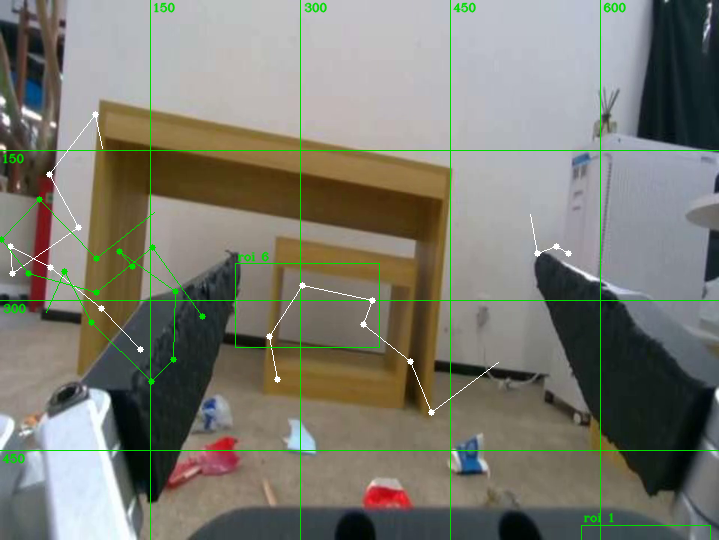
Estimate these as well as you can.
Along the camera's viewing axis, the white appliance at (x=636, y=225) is 1.58 metres out.
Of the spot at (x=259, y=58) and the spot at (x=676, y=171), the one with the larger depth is the spot at (x=259, y=58).
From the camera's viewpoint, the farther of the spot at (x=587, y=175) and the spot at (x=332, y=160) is the spot at (x=587, y=175).
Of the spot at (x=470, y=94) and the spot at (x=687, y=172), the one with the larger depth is the spot at (x=470, y=94).
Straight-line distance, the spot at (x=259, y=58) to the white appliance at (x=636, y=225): 1.92 metres.
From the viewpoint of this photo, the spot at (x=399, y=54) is 2.00 metres away.
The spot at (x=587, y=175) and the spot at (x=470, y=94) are 0.71 metres apart.
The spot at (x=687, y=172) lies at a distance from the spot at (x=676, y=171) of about 0.06 metres.
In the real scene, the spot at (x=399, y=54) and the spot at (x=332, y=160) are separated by 0.91 metres, point to point.
